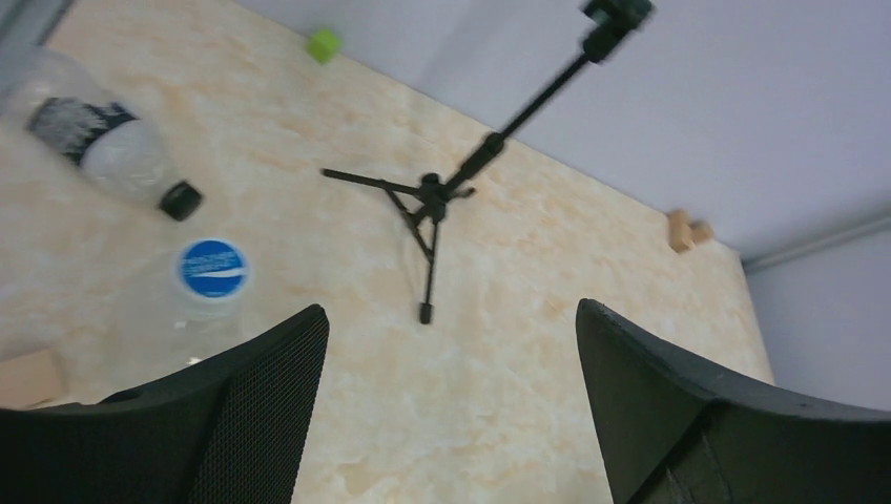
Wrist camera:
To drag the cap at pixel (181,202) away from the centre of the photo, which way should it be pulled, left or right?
left

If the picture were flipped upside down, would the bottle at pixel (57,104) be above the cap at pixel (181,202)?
no

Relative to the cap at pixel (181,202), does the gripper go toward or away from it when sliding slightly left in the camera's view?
toward

